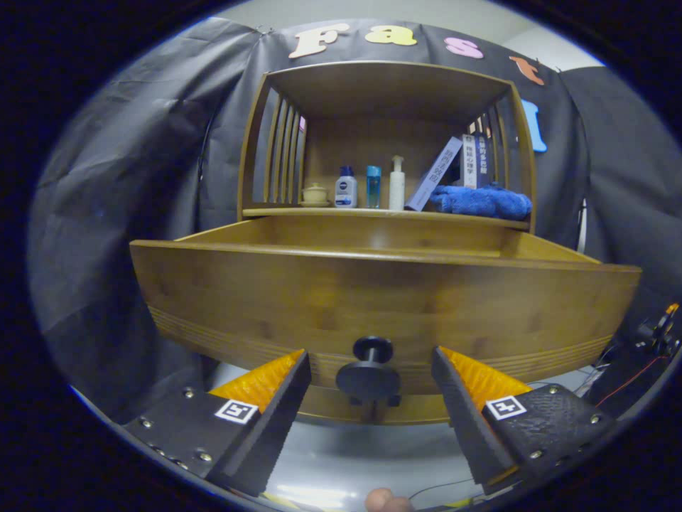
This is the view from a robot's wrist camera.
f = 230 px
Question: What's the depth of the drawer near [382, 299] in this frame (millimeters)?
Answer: Approximately 128 millimeters.

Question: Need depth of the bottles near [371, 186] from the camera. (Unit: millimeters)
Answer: It's roughly 616 millimeters from the lens.

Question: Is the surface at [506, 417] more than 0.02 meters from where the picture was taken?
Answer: Yes.

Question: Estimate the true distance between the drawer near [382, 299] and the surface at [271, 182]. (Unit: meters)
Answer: 0.527 meters or so.

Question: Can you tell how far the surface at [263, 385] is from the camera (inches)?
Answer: Somewhere near 3.7 inches.

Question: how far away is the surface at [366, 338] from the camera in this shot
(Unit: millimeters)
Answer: Somewhere near 136 millimeters.

